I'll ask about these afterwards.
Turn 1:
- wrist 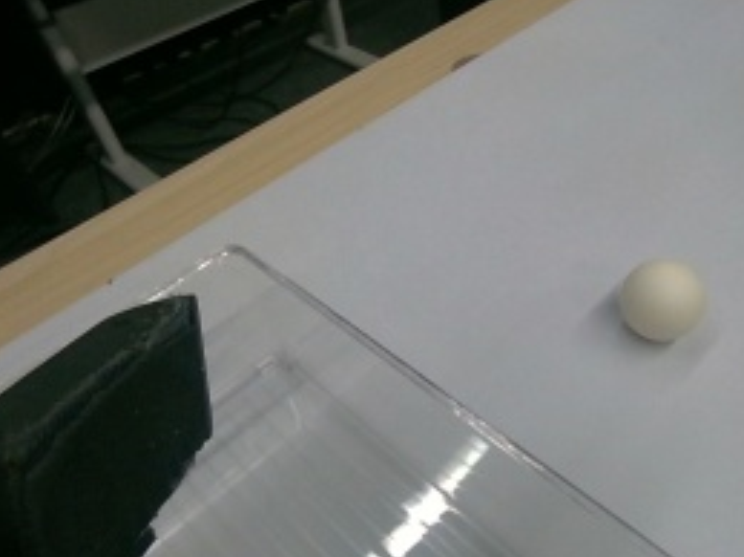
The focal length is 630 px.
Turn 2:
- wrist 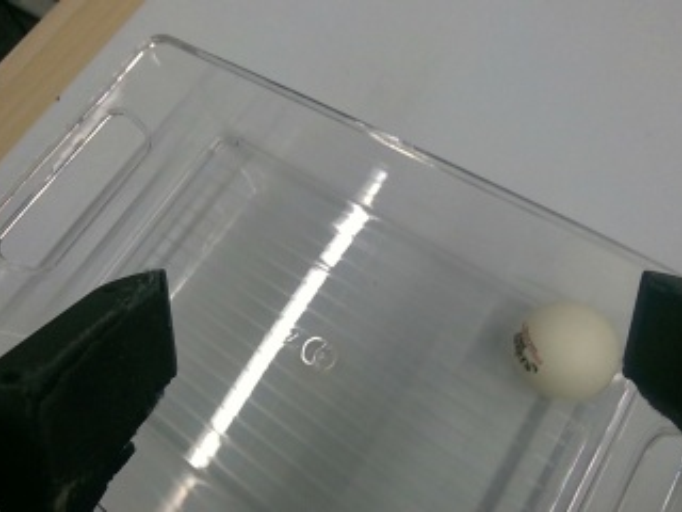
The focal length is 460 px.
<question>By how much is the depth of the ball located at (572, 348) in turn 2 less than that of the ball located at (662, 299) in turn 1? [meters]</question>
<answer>0.115 metres.</answer>
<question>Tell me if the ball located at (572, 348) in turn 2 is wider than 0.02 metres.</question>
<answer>Yes.</answer>
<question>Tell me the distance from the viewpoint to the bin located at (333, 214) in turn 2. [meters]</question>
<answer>0.255 metres.</answer>
